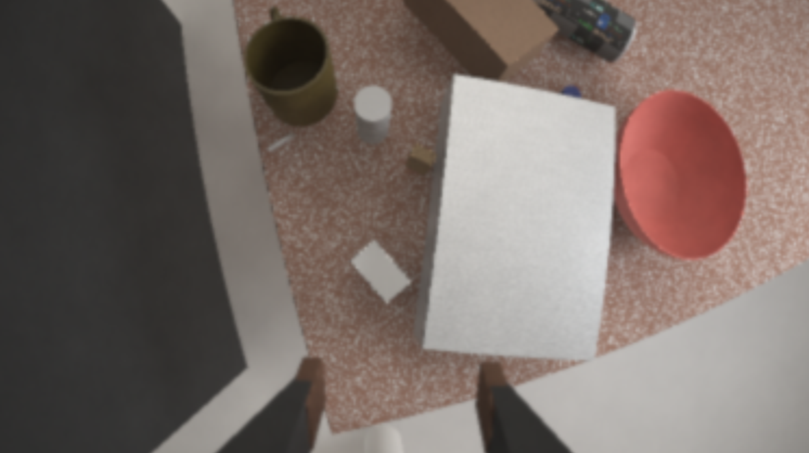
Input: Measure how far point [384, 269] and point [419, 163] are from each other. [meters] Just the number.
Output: 0.11
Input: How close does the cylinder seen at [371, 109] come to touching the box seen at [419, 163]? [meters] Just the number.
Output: 0.03
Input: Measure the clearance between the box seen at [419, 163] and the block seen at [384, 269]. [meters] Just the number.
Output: 0.09
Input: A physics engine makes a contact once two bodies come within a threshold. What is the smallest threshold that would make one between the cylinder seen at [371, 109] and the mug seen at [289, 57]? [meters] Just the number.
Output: 0.03
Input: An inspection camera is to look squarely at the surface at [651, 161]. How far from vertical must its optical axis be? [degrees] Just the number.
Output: 2
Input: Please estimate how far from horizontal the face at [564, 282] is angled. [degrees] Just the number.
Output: 0
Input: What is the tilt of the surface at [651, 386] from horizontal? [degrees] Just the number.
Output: 0
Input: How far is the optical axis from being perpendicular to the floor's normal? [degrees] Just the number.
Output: 85
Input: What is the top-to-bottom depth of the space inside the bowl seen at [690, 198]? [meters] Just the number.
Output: 0.08
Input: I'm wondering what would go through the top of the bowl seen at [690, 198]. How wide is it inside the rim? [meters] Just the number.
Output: 0.18
